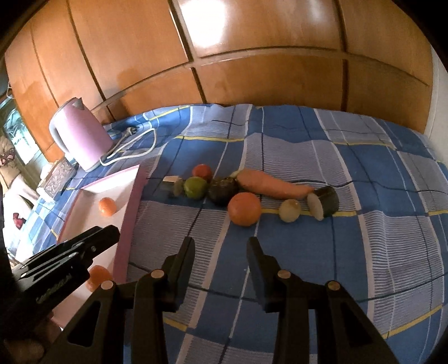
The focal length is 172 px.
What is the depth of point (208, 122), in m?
0.349
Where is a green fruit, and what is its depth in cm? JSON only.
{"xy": [195, 187], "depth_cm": 23.1}
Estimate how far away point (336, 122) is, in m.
0.290
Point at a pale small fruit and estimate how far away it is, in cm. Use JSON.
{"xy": [291, 210], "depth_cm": 17.8}
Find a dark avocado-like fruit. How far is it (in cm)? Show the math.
Pixel: (223, 189)
Opposite edges: (211, 201), (234, 177)
Apparent size = sqrt((234 - 211)**2 + (201 - 177)**2) = 33 px
Real size ~ 4.4 cm
Distance from the camera = focal length * real size / apparent size = 172 * 4.4 / 33 = 22.9 cm
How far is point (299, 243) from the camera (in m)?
0.167
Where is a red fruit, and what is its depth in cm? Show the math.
Pixel: (202, 171)
Opposite edges: (193, 167), (213, 176)
Apparent size = sqrt((213 - 193)**2 + (176 - 167)**2) = 22 px
Real size ~ 3.2 cm
Distance from the camera = focal length * real size / apparent size = 172 * 3.2 / 22 = 25.0 cm
